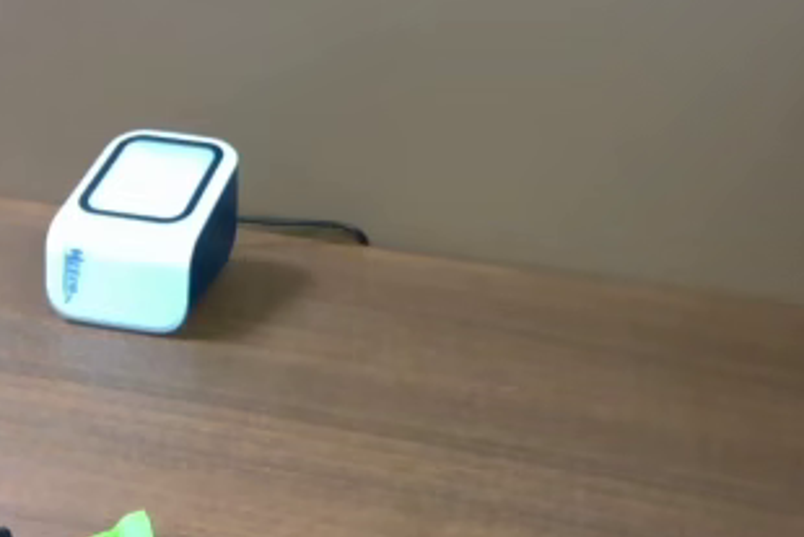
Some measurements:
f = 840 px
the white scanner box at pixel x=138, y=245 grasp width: 10.5 cm
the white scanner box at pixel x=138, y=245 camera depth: 48.5 cm
